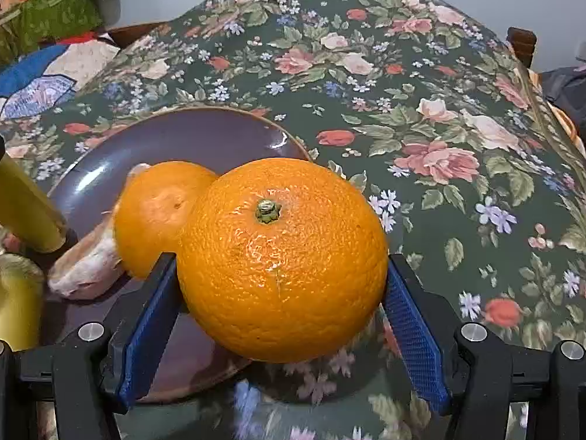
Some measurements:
To reach the horizontal middle of the picture, the dark floral cloth @ (398, 90) must slide left.
In the frame, the small orange fruit @ (281, 260) relative to the dark floral cloth @ (398, 90) is on the left.
Vertical direction in the photo, the dark purple plate @ (217, 138) to the small orange fruit @ (281, 260): down.
depth from camera, the small orange fruit @ (281, 260) vs the dark floral cloth @ (398, 90): closer
the dark purple plate @ (217, 138) is the destination; in depth from the camera, the small orange fruit @ (281, 260) goes farther
Looking at the image, the dark floral cloth @ (398, 90) is positioned relative to the small orange fruit @ (281, 260) in this vertical direction: up.
The dark floral cloth @ (398, 90) lies, in relation to the dark purple plate @ (217, 138), on the right side of it in the image.
